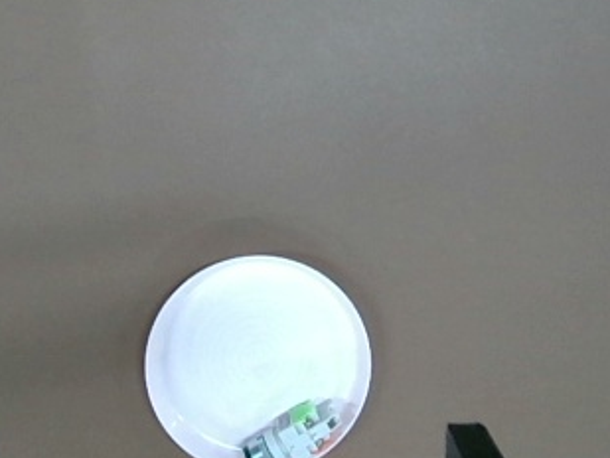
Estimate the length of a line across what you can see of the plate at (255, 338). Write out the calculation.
Real size ≈ 18.2 cm
Edges: (151, 398), (362, 325)
Apparent size = √((362 - 151)² + (398 - 325)²) = 223 px
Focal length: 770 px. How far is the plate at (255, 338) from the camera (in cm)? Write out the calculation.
Distance = focal length · real size / apparent size = 770 · 18.2 / 223 = 62.8 cm
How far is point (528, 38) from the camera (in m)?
0.628
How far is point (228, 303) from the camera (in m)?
0.627
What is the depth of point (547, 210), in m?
0.638
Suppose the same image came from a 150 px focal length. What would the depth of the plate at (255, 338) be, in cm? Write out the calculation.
Distance = focal length · real size / apparent size = 150 · 18.2 / 223 = 12.2 cm
